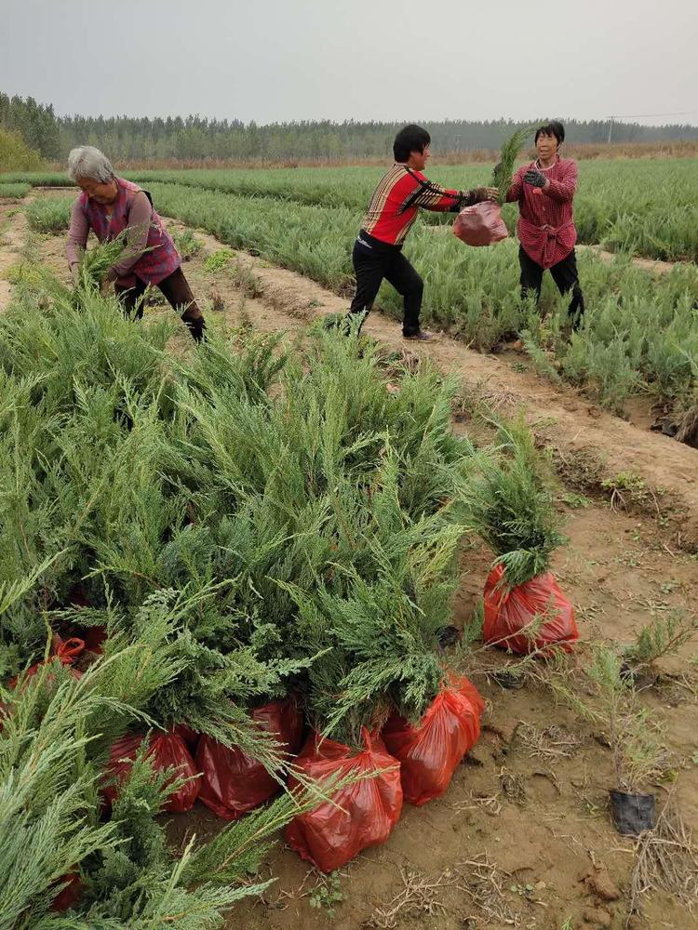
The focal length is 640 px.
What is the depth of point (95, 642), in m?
2.117
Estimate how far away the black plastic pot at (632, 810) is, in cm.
187.0
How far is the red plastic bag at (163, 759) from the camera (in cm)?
179.9
